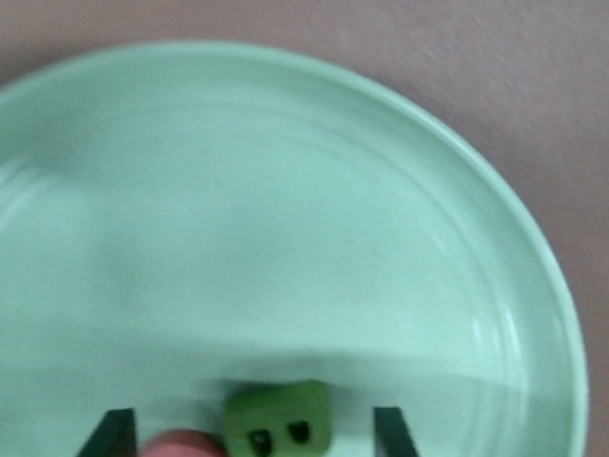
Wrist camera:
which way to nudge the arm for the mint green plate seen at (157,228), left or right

left

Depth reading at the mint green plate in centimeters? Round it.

16

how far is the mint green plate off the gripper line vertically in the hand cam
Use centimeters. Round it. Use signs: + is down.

-6

